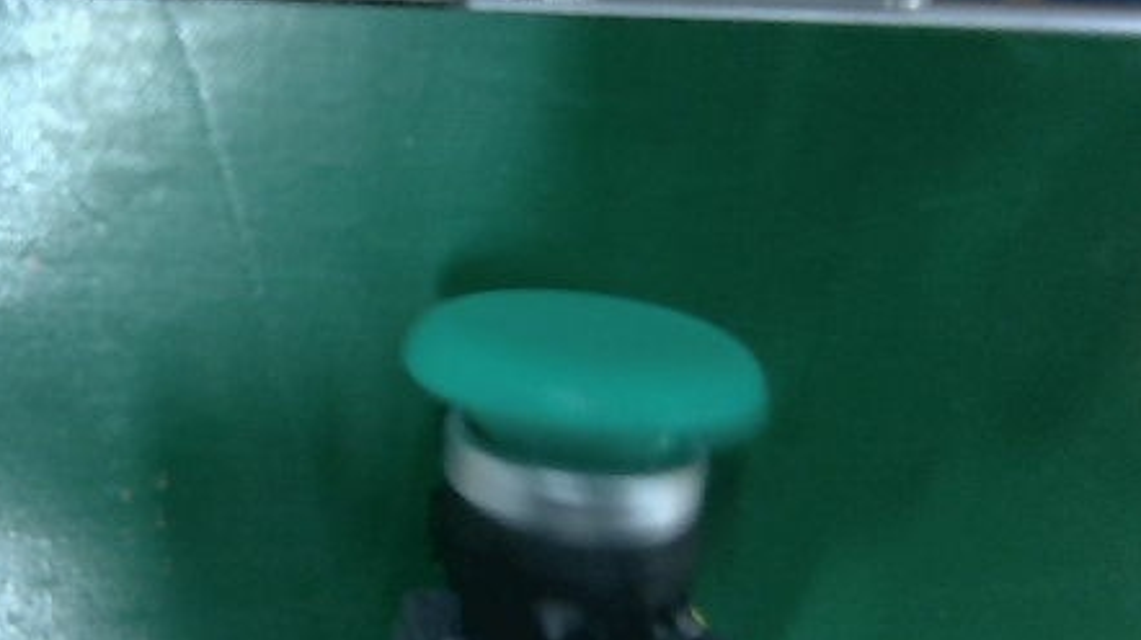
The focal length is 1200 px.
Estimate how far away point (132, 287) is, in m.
0.144
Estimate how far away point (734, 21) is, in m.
0.138
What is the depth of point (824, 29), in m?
0.139
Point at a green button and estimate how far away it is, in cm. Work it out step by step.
Location: (574, 380)
Edge pixels: (409, 368), (765, 393)
Size in pixels = sqrt((765 - 409)^2 + (393 - 368)^2) = 357 px
Real size ≈ 4.4 cm
Depth = focal length * real size / size in pixels = 1200 * 4.4 / 357 = 14.8 cm
